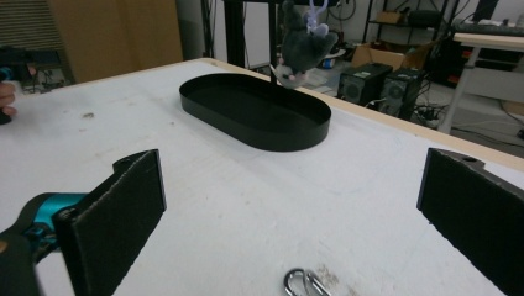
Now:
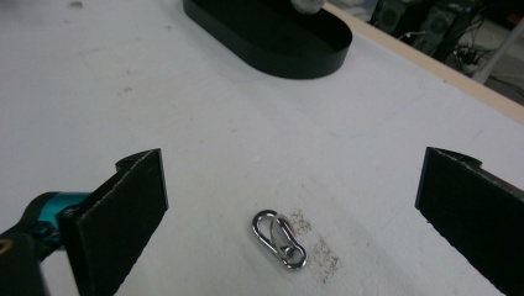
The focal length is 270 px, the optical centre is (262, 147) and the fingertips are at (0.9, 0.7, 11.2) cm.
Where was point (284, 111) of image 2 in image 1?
[288, 179]
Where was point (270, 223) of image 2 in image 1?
[302, 282]
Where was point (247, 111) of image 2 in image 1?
[256, 184]
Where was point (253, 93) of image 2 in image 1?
[257, 168]
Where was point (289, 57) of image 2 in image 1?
[283, 133]
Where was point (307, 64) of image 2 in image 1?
[298, 137]
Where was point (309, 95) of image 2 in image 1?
[306, 163]
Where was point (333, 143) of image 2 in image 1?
[337, 200]
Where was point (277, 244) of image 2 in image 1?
out of view
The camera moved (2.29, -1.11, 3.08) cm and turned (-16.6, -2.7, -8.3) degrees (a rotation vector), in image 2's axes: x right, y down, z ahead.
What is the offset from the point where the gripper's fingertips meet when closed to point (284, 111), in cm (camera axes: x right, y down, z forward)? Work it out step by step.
Same point in image 1: (288, 179)
Lens distortion: small
With the camera's turn undone = (288, 179) rotated by (16.6, 2.7, 8.3) degrees = (302, 105)
Shift in x = 302 - 284 = 18 px
Pixels from centre = 302 - 262 = 40 px
Depth = (focal length * move right - pixels from centre * move ahead) / shift = (270 * 2.29 - 40 * 3.08) / 18 = (618.3 - 123.2) / 18 = 495.1 / 18 = 27.5 cm
Right of the camera = (x - centre x) * depth / focal length = (284 - 262) * 27.5 / 270 = 2.2 cm
Down from the camera = (y - centre y) * depth / focal length = (111 - 147) * 27.5 / 270 = -3.7 cm
From the fingertips = (right, down, depth) - fingertips = (2.2, -3.7, 27.5) - (0.9, 0.7, 11.2) = (1.3, -4.4, 16.3) cm
Between the fingers? no
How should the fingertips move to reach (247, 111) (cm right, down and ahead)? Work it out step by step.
Same point in image 1: (256, 184)
Lens distortion: small
With the camera's turn undone = (256, 184) rotated by (16.6, 2.7, 8.3) degrees = (269, 105)
Shift in x = 269 - 247 = 22 px
Pixels from centre = 269 - 262 = 7 px
Depth = (focal length * move right - pixels from centre * move ahead) / shift = (270 * 2.29 - 7 * 3.08) / 22 = (618.3 - 21.56) / 22 = 596.74 / 22 = 27.1 cm
Right of the camera = (x - centre x) * depth / focal length = (247 - 262) * 27.1 / 270 = -1.5 cm
Down from the camera = (y - centre y) * depth / focal length = (111 - 147) * 27.1 / 270 = -3.6 cm
From the fingertips = (right, down, depth) - fingertips = (-1.5, -3.6, 27.1) - (0.9, 0.7, 11.2) = (-2.4, -4.3, 15.9) cm
Between the fingers? no
